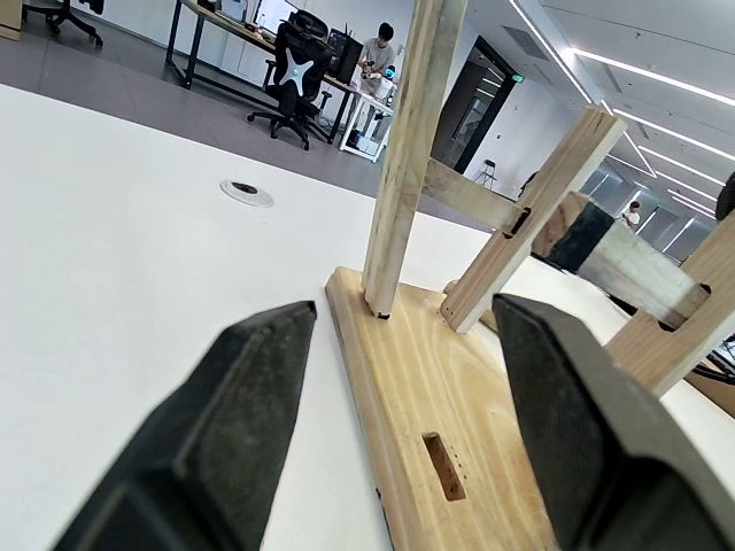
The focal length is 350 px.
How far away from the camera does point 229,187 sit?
1.312ft

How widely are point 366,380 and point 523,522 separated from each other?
109 mm

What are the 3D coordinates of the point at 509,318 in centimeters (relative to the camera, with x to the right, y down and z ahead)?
(3.0, 0.6, 8.6)

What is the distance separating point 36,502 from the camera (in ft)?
0.413

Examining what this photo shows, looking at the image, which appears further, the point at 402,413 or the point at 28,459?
the point at 402,413

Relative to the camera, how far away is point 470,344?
0.994ft

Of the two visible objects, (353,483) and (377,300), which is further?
(377,300)

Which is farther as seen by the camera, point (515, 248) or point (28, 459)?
point (515, 248)

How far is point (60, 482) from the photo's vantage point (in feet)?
0.440

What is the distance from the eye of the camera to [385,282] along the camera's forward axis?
0.246m

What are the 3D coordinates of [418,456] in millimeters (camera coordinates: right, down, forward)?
(15, 84, 178)

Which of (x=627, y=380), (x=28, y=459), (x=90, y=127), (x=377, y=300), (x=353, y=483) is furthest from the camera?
(x=90, y=127)

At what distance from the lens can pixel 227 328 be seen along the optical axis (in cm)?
7.0

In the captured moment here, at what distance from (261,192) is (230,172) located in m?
0.045

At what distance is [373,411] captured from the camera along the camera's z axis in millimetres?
201

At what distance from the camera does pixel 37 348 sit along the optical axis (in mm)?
167

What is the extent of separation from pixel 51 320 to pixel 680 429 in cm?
25.6

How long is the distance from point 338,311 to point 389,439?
121 mm

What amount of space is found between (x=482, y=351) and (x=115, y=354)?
10.14 inches

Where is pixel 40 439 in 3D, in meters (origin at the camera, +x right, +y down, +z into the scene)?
(-0.143, 0.060, 0.141)

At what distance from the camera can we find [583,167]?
0.803ft

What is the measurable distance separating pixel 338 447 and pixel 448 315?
160mm

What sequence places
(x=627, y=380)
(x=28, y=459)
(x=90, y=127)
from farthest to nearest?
1. (x=90, y=127)
2. (x=28, y=459)
3. (x=627, y=380)
